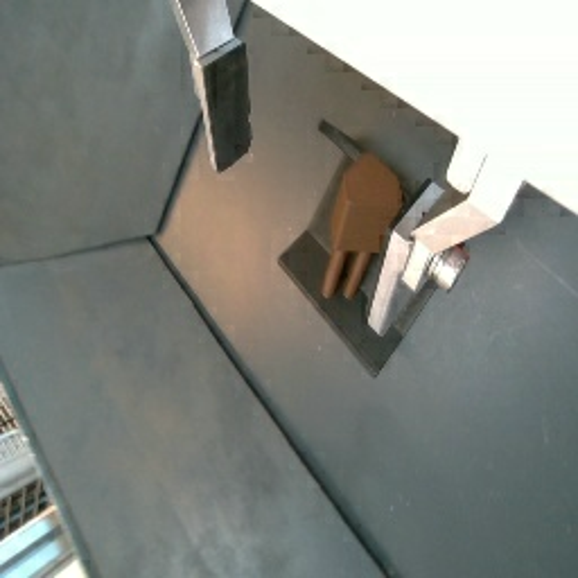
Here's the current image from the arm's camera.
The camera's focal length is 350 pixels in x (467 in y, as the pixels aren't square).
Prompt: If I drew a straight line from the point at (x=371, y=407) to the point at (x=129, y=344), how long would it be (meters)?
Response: Close to 0.279 meters.

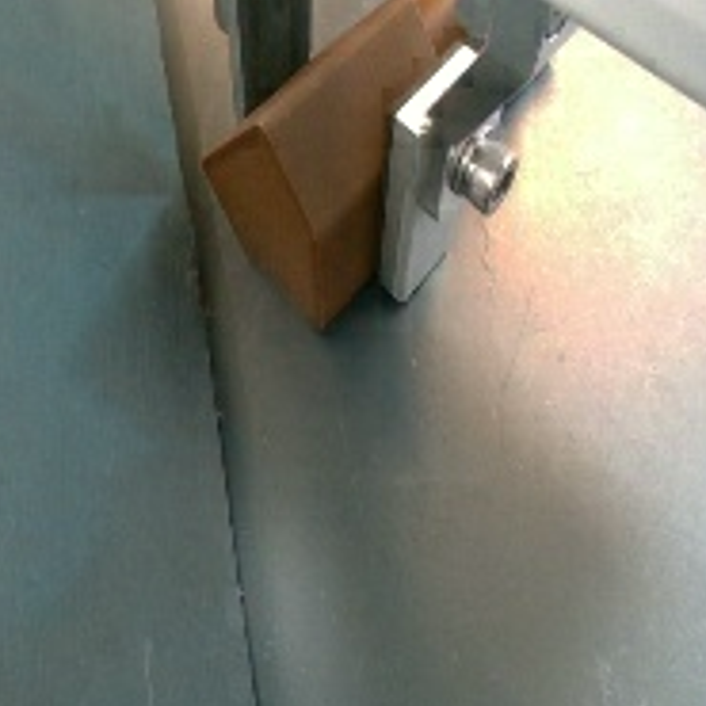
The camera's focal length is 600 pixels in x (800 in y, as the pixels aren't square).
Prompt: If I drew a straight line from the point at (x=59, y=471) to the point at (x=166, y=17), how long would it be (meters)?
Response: Close to 0.134 meters.

